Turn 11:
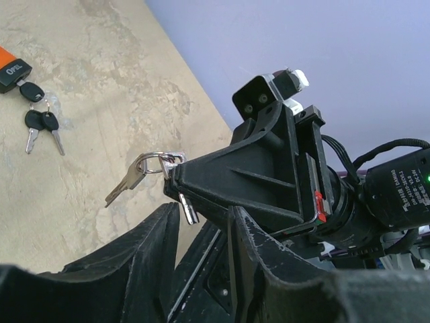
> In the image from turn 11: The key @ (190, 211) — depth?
14.8 centimetres
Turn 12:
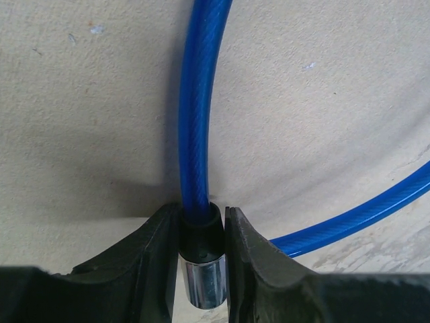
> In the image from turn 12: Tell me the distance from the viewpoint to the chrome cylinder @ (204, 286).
14.7 centimetres
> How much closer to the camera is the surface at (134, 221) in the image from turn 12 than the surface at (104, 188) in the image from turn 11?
22.8 centimetres
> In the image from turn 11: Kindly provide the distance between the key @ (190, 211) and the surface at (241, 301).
6.5 centimetres
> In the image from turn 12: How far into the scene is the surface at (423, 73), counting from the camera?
16.7 centimetres
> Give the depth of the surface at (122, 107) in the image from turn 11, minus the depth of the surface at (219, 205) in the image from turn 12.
28.9 centimetres
